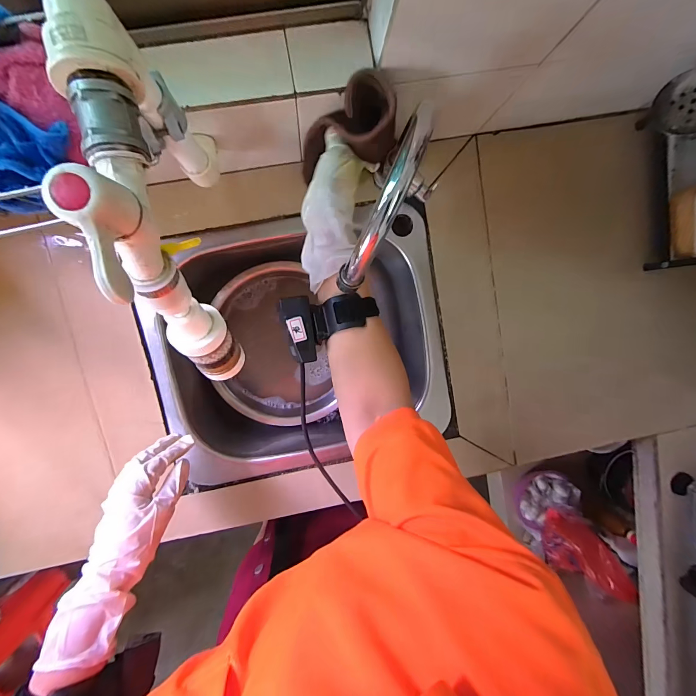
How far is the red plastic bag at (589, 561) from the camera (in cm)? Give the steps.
Edge pixels: (542, 542), (636, 587)
Actual size ≈ 29.9 cm
Size in the image = √((636 - 542)² + (587 - 542)²) = 104 px
Focal length ≈ 330 px
Depth = focal length · actual size / size in the image = 330 · 29.9 / 104 = 94.9 cm
